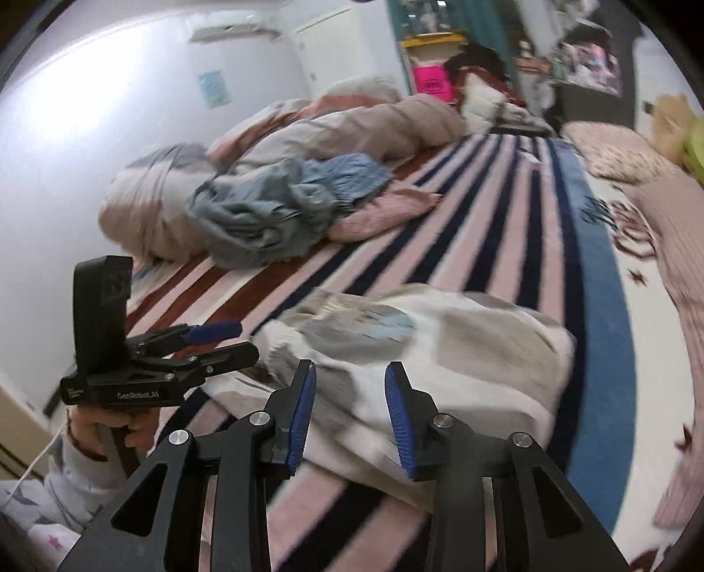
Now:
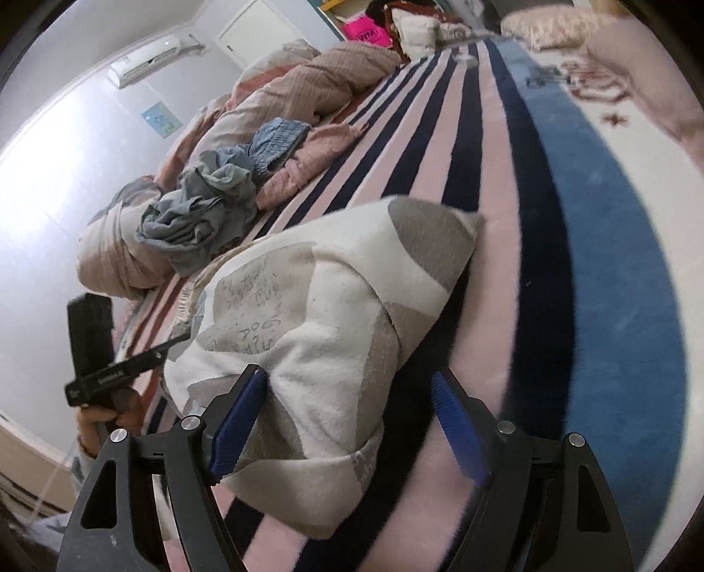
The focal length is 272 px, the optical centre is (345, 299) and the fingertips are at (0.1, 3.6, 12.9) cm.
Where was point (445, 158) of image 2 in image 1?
[513, 270]
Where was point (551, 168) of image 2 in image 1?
[586, 310]
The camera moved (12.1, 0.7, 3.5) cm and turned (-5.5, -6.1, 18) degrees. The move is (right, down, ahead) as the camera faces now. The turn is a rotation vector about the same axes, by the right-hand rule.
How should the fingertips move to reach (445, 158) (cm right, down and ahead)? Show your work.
Match in image 1: (513, 270)
Lens distortion: too large to triangulate
Depth by eye ≈ 22.8 cm
Right of the camera ≈ 9.8 cm
Down from the camera ≈ -13.9 cm
Offset = (right, down, depth) − fingertips = (9.8, -13.9, 22.8) − (0.1, 3.6, 12.9) = (9.7, -17.5, 9.9) cm
Is that point where the fingertips would close? no
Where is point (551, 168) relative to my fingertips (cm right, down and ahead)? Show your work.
Match in image 1: (586, 310)
Lens distortion: too large to triangulate
Depth by eye ≈ 14.5 cm
Right of the camera ≈ 15.8 cm
Down from the camera ≈ -10.1 cm
Offset = (right, down, depth) − fingertips = (15.8, -10.1, 14.5) − (0.1, 3.6, 12.9) = (15.7, -13.7, 1.6) cm
Is that point where the fingertips would close? no
